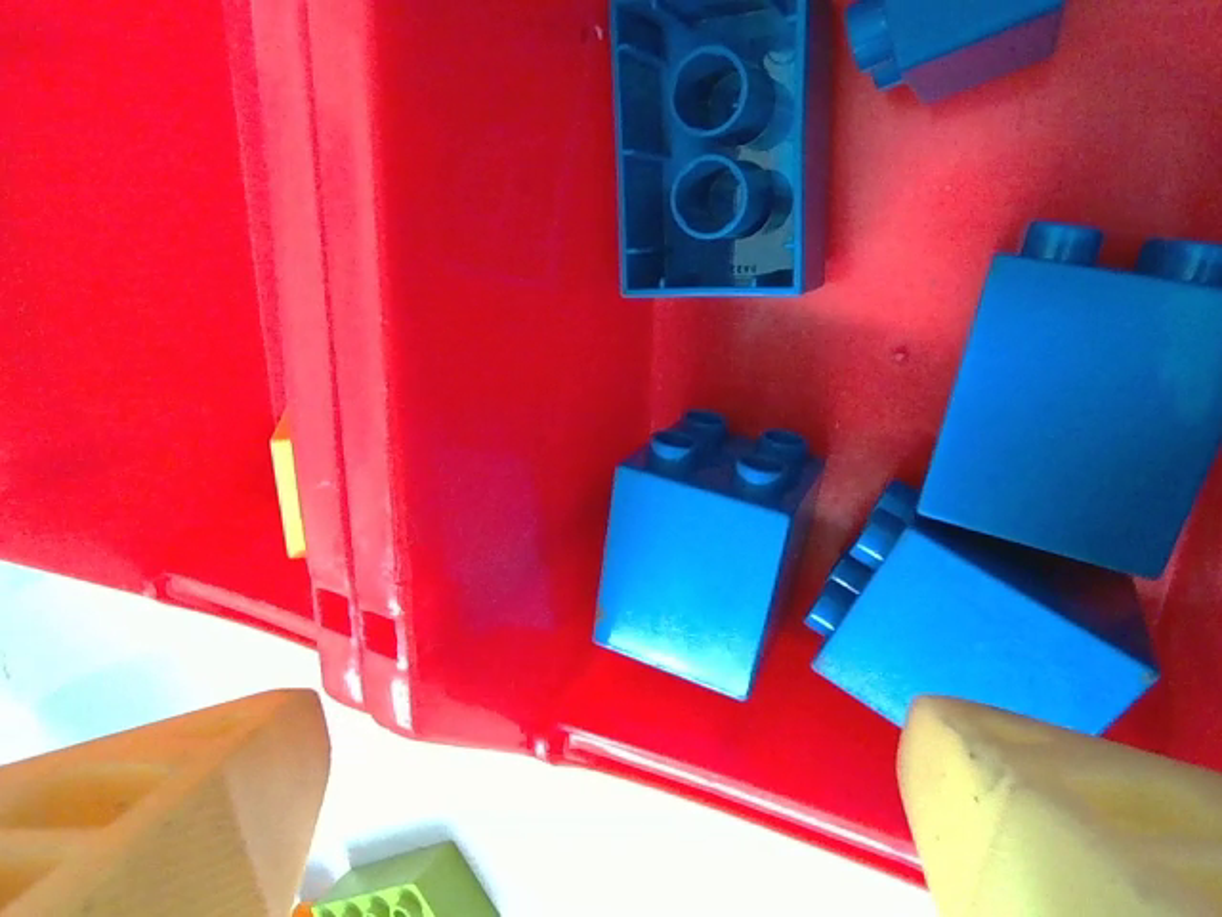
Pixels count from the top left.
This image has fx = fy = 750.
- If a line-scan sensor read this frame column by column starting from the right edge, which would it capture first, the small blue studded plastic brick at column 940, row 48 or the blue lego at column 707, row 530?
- The small blue studded plastic brick.
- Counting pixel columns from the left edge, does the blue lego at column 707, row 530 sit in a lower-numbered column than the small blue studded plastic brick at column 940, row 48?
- Yes.
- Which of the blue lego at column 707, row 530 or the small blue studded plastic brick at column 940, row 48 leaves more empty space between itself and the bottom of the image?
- The small blue studded plastic brick.
